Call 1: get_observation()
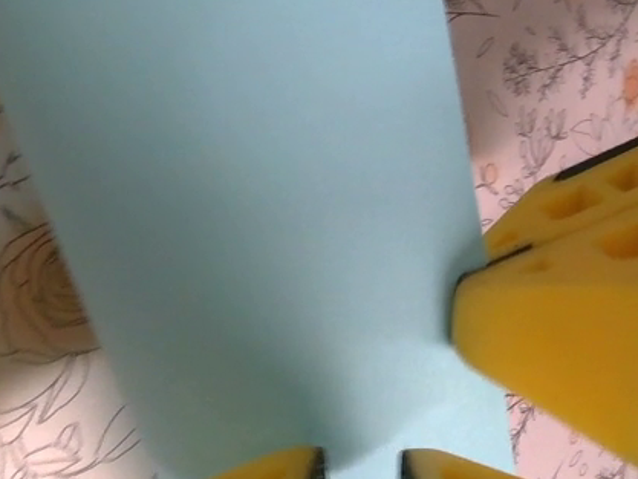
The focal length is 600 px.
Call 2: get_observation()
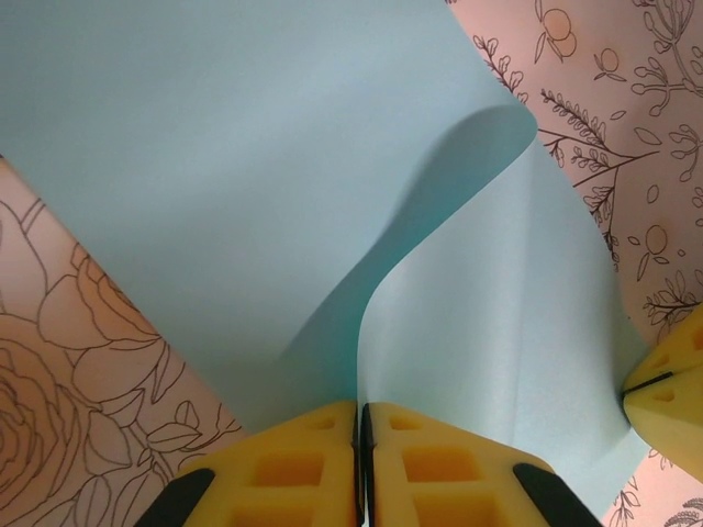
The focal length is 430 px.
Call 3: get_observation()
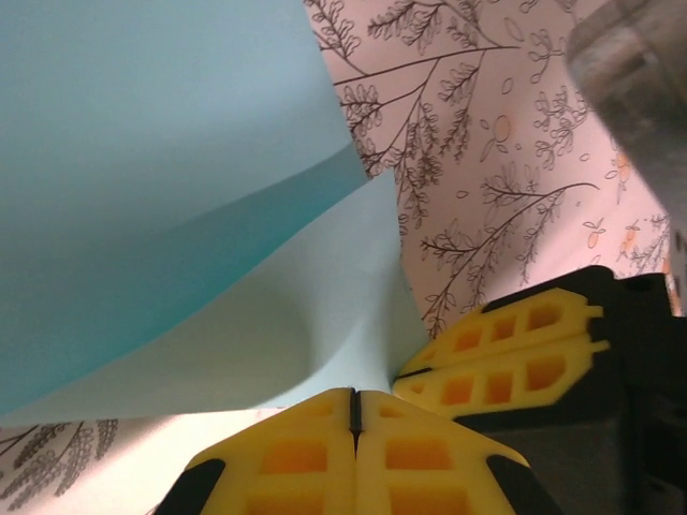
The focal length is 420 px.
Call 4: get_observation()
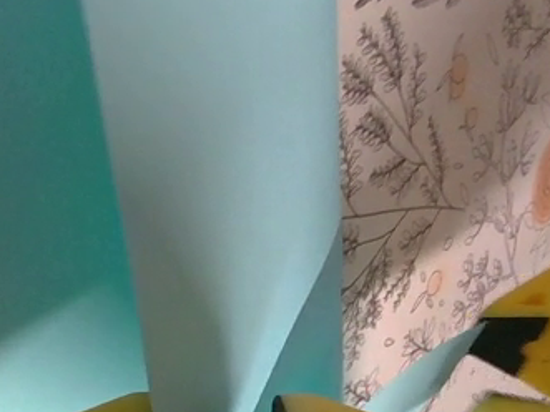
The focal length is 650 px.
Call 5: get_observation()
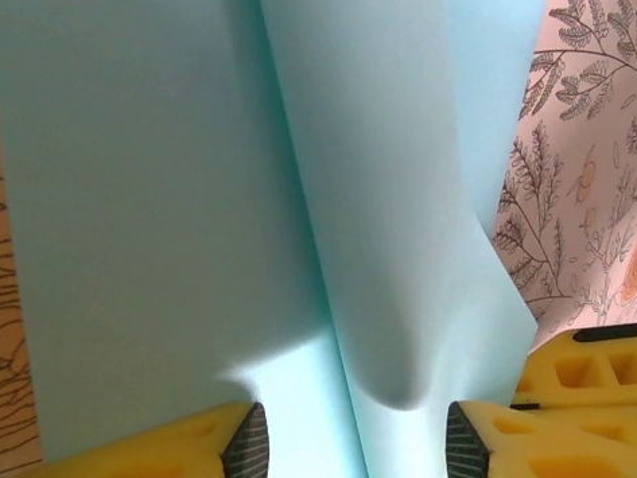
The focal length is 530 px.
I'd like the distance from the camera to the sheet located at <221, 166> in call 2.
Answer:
Roughly 9cm
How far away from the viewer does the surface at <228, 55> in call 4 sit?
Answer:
Roughly 12cm
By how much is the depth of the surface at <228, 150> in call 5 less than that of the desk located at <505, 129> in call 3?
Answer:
7cm
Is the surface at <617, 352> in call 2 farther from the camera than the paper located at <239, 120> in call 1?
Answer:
Yes
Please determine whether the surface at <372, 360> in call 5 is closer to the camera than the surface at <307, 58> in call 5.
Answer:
No
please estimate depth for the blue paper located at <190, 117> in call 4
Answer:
Roughly 12cm
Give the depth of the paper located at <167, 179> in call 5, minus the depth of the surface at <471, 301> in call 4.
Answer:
-18cm
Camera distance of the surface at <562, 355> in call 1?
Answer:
Roughly 9cm
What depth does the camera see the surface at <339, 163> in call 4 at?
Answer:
Roughly 16cm
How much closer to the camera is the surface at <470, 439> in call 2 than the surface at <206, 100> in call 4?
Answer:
5cm
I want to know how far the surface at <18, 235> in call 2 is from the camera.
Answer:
Roughly 8cm
